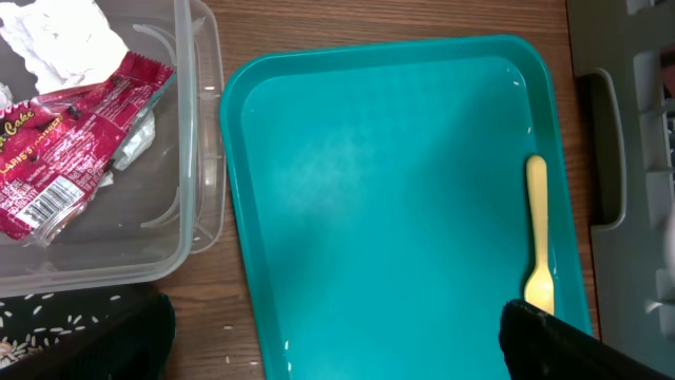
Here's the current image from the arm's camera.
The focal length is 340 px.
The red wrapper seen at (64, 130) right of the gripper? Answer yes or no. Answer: No
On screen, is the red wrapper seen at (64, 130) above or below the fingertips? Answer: Above
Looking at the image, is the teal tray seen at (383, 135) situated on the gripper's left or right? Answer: Right
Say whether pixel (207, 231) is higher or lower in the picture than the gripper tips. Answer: Higher
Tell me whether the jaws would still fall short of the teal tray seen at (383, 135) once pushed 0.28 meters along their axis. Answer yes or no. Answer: No
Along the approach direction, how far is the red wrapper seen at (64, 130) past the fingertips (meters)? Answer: 0.125 meters
